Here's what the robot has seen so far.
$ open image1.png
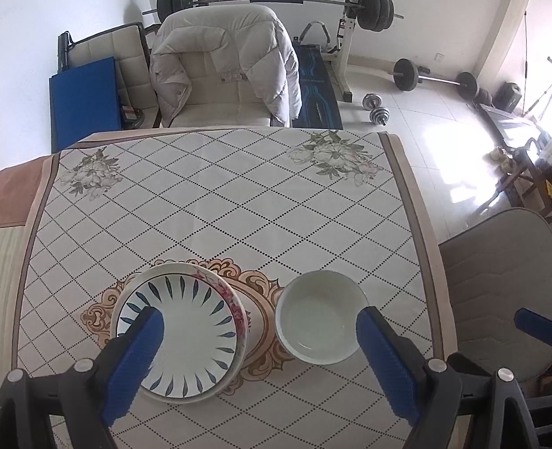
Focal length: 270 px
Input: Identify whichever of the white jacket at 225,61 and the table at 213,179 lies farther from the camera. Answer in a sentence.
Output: Between the white jacket at 225,61 and the table at 213,179, the greater distance from the camera belongs to the white jacket.
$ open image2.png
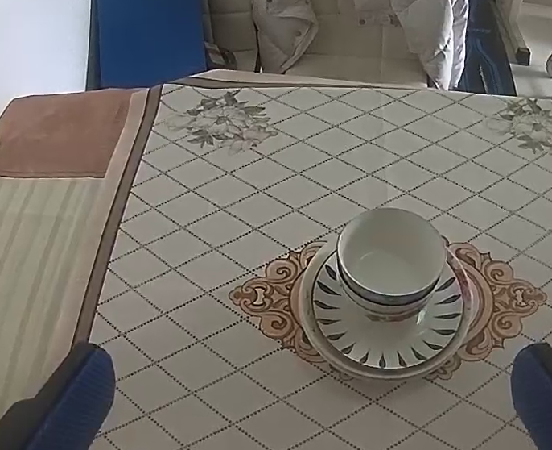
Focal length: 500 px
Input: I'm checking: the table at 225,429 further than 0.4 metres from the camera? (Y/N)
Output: Y.
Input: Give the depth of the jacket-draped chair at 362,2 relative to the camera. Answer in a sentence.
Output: The jacket-draped chair at 362,2 is at a depth of 1.226 metres.
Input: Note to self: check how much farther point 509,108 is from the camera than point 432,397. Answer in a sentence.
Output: Point 509,108 is more remote from the camera than point 432,397 by 0.257 metres.
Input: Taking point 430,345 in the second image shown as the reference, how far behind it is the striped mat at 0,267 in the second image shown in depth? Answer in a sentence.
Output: Along the optical axis, the striped mat at 0,267 in the second image shown lies beyond point 430,345 in the second image shown by 0.150 metres.
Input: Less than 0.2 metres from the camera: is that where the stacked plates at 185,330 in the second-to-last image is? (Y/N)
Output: N.
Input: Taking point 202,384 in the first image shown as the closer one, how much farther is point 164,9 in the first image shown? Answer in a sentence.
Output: The extra depth of point 164,9 in the first image shown over point 202,384 in the first image shown is 0.854 metres.
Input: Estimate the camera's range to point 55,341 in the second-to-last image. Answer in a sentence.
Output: The estimated depth of point 55,341 in the second-to-last image from the camera is 0.337 metres.
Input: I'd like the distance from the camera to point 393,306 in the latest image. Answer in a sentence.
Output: Point 393,306 in the latest image is at a depth of 0.498 metres.
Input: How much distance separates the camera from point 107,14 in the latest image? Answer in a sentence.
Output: In camera coordinates, point 107,14 in the latest image has a depth of 1.205 metres.
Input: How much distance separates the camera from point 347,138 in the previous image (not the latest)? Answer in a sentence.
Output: The range from the camera to point 347,138 in the previous image (not the latest) is 0.570 metres.
